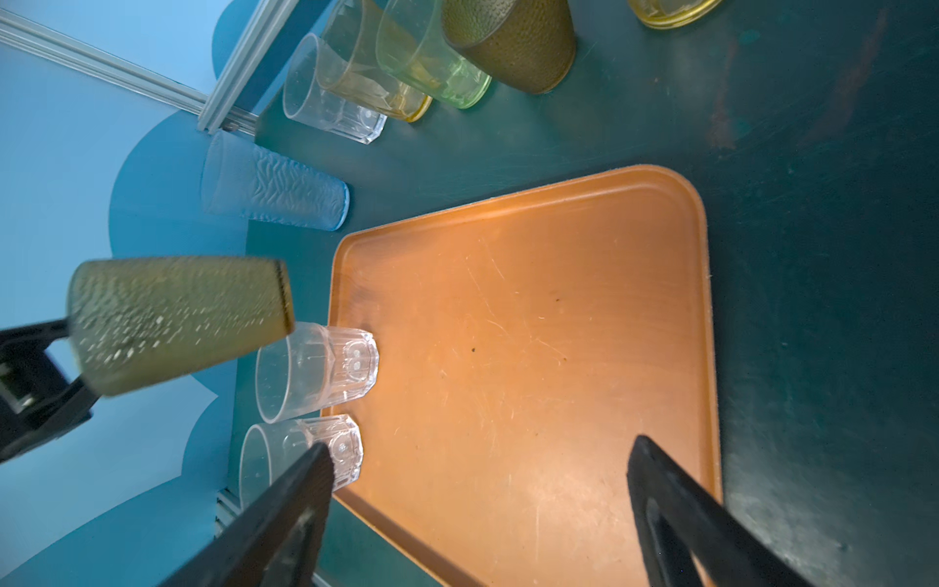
**What forward distance along the gripper's axis separates the fingertips from the dark brown dimpled tumbler located at (516, 37)? Measure in m. Roughly is fine. Return JSON.**
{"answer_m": 0.17}

**pointing line of jaws within 0.02 m of the orange tray located at (533, 302)
Return JSON.**
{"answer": false}

**Determine the axial distance between the fingertips and the orange tray located at (533, 302). Measure in m. Roughly is fine. Return JSON.**
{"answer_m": 0.14}

**How far must the end effector travel sideways and vertically to aim directly at the dark brown dimpled tumbler located at (516, 37)? Measure in m. Roughly is fine. Return JSON. Use signs: + is right and up.**
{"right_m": 0.03, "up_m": 0.11}

